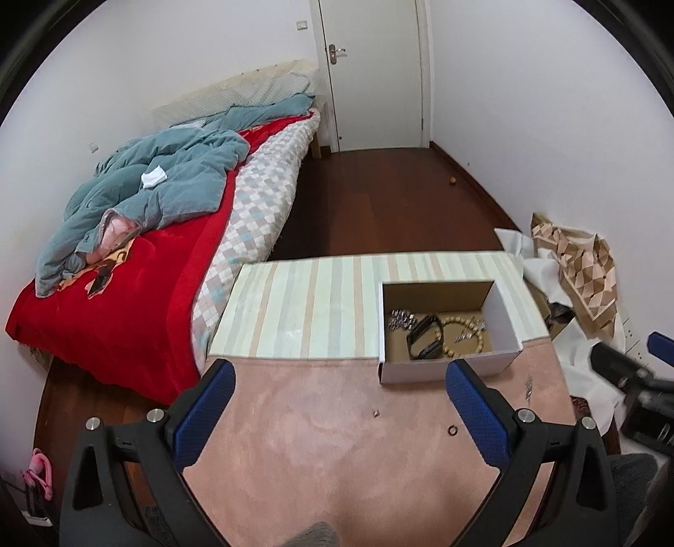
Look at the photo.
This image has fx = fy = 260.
Between the point at column 194, row 285 and the point at column 399, row 137, which is at greater depth?
(1) the point at column 194, row 285 (2) the point at column 399, row 137
2

Compared with the point at column 271, row 102, is the point at column 289, row 442 closer to the camera?
(1) Yes (2) No
1

Do you think the point at column 214, row 182 or the point at column 498, row 207 is closer to the camera?
(1) the point at column 498, row 207 (2) the point at column 214, row 182
2

For the log: distance between the point at column 399, row 137 and the point at column 498, row 207?
(1) 1289 mm (2) 2014 mm (3) 3145 mm
1

Give the depth of the point at column 385, row 301 relative to the camera.
(1) 617 mm (2) 375 mm
2

